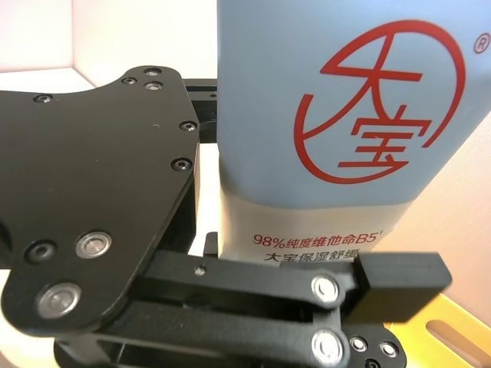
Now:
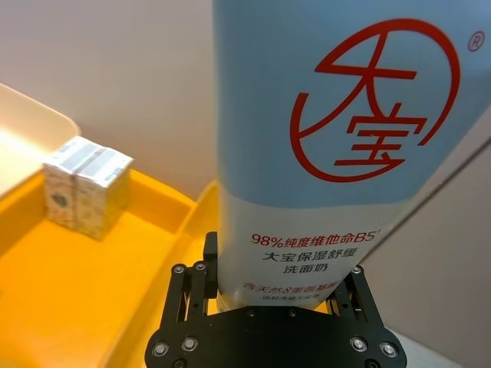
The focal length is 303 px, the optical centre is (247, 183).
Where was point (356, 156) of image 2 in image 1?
on the gripper
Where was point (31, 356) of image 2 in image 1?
out of view
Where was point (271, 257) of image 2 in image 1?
on the gripper
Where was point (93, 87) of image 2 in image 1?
hidden
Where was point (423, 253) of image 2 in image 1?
out of view
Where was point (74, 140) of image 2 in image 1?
hidden
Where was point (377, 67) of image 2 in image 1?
on the gripper
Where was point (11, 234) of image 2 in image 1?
hidden
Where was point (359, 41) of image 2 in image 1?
on the gripper
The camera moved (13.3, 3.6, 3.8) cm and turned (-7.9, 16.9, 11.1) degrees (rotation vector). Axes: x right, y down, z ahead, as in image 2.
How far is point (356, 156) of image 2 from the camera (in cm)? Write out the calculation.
In image 1: it moves with the camera, so can't triangulate
Estimated depth: about 6.8 cm
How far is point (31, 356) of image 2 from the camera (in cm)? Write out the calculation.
In image 1: out of view, so can't triangulate
Estimated depth: about 28.1 cm
